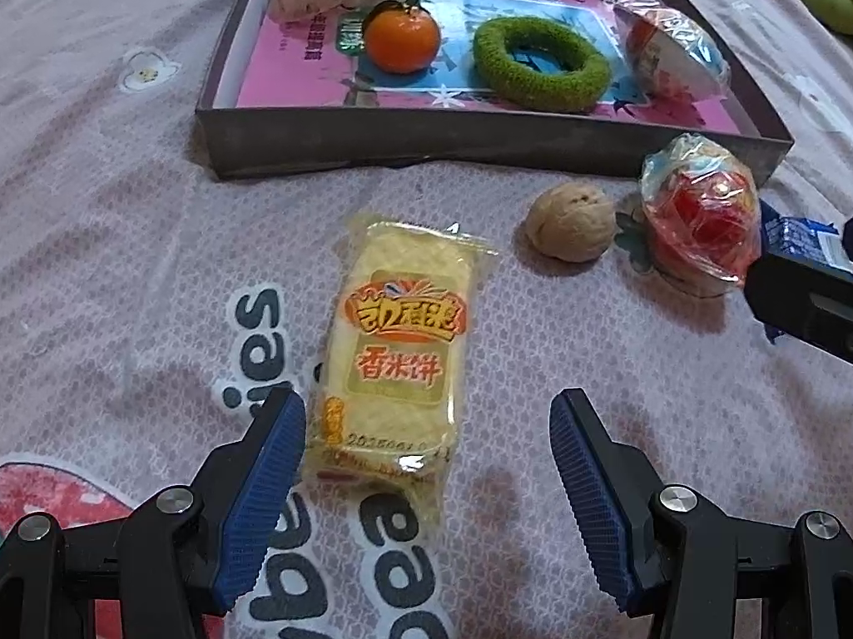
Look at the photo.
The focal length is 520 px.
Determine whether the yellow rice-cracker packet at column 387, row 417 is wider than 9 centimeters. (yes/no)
no
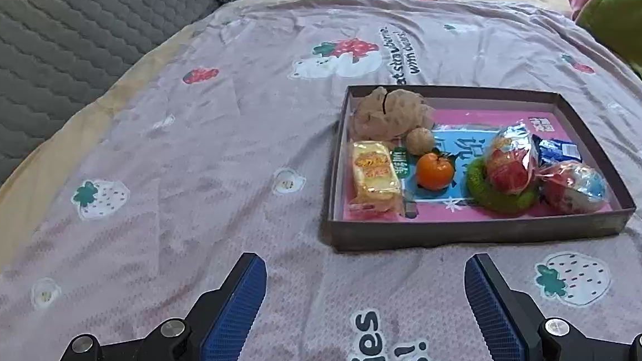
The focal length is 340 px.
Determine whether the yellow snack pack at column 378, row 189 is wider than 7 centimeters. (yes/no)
no
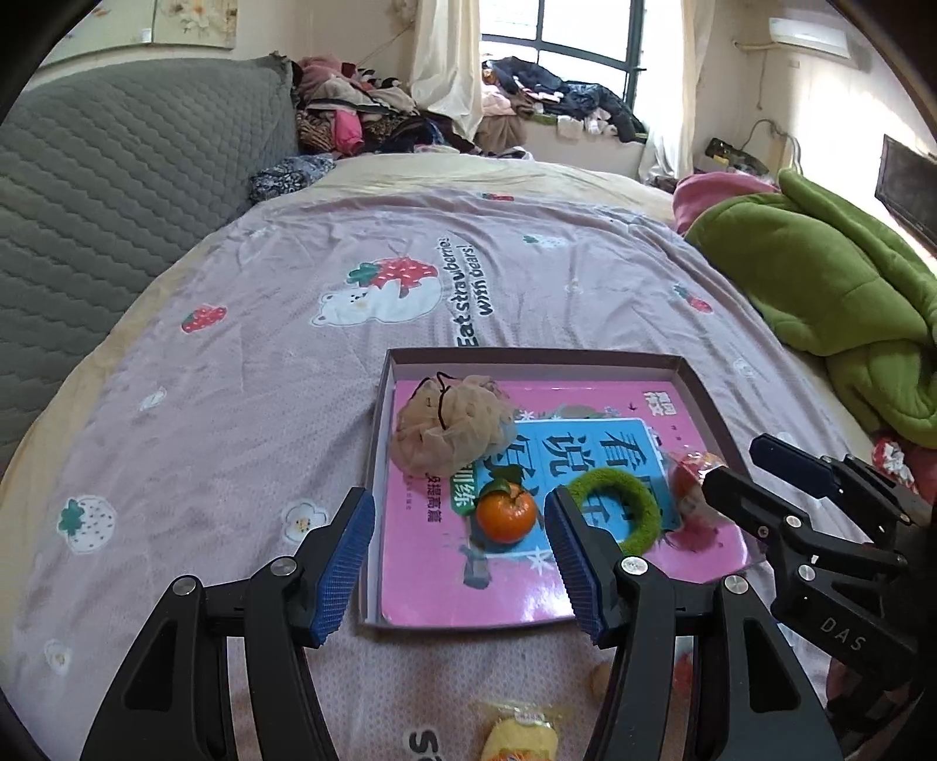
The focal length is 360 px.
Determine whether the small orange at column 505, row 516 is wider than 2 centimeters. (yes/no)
yes
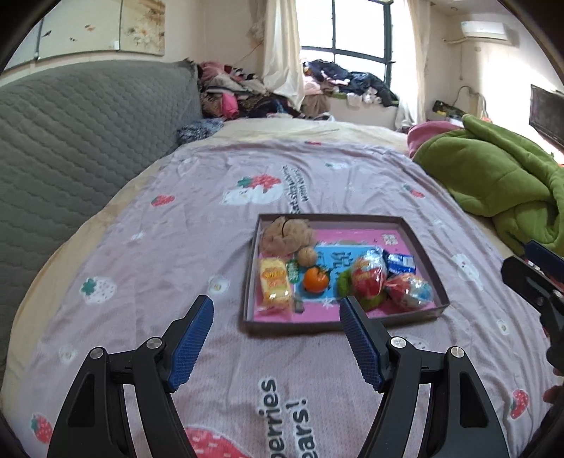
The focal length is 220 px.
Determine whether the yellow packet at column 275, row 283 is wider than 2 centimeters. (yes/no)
yes
